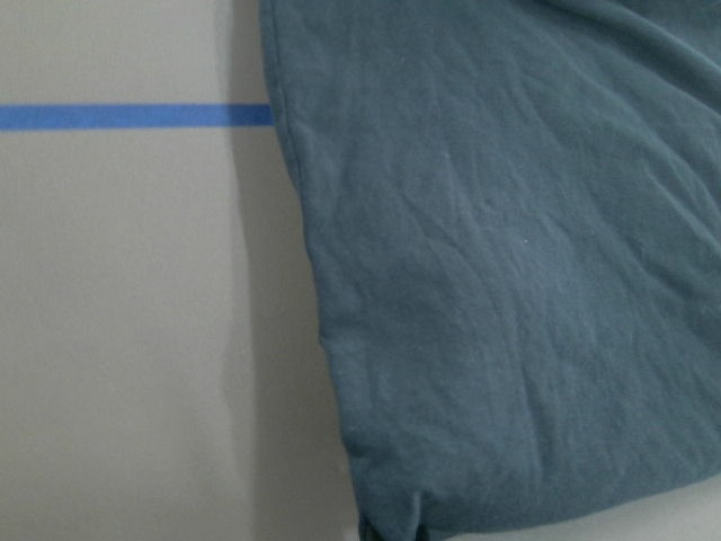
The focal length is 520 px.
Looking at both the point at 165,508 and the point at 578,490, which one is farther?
the point at 578,490

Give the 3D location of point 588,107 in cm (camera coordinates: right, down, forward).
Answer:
(10.5, -7.7, 24.2)

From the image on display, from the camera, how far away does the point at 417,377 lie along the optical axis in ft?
0.576

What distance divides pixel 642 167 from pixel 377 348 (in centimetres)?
15.9

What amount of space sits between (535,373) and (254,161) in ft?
0.438

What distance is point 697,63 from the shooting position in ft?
0.867

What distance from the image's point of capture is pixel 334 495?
176 mm

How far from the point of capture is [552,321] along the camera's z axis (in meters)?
0.201

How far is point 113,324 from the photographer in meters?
0.171

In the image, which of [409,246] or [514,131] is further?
[514,131]

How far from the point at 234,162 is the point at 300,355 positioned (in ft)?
0.256

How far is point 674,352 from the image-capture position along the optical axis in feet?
0.741

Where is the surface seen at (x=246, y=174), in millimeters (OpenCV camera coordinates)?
(-44, -38, 202)

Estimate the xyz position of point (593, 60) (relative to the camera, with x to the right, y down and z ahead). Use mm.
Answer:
(112, -103, 252)

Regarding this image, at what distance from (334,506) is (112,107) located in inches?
6.40

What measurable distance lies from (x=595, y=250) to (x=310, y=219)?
0.409 ft

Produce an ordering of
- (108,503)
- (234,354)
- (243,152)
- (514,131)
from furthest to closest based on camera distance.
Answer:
(514,131) > (243,152) > (234,354) > (108,503)

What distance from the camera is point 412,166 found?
0.652 feet

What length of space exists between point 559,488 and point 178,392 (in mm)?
137

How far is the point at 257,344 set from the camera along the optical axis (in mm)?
183

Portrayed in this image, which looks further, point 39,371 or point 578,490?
point 578,490

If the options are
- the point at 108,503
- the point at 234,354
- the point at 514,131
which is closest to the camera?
the point at 108,503

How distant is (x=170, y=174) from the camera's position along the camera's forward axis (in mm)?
193
